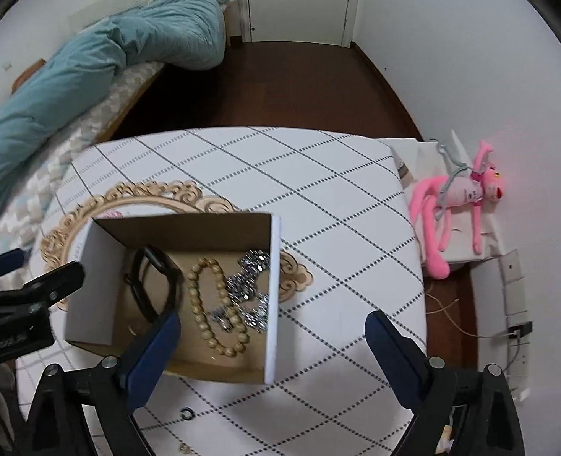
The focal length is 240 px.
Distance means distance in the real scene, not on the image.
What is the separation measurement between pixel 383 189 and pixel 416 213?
33.7 cm

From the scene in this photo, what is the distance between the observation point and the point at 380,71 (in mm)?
1197

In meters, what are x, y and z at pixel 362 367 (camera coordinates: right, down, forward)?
(0.078, 0.128, 0.183)

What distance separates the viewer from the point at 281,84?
117.0cm

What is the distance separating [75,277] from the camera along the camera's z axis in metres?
0.11

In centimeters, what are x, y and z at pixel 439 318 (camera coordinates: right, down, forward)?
(52.5, 28.2, 60.1)

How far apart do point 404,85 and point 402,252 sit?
1.19 m

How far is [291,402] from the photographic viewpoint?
0.550 ft

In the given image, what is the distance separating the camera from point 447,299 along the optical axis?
2.055 ft

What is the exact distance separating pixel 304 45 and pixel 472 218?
1.86 metres

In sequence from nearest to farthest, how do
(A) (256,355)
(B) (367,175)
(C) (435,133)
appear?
(A) (256,355)
(B) (367,175)
(C) (435,133)

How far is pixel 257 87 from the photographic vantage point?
1150 mm

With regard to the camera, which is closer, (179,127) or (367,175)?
(367,175)

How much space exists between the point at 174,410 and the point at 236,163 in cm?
29.0

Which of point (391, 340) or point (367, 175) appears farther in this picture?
point (367, 175)

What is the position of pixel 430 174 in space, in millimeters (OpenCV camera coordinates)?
(469, -174, 617)

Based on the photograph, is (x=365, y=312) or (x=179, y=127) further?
(x=179, y=127)

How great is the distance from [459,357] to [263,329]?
0.78 metres

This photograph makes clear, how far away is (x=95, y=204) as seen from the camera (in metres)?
0.26

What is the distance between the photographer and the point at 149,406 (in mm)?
154

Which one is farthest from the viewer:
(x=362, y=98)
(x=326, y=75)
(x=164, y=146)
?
(x=326, y=75)

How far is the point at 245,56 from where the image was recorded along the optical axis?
1.40 metres

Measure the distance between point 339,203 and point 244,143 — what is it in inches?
5.93
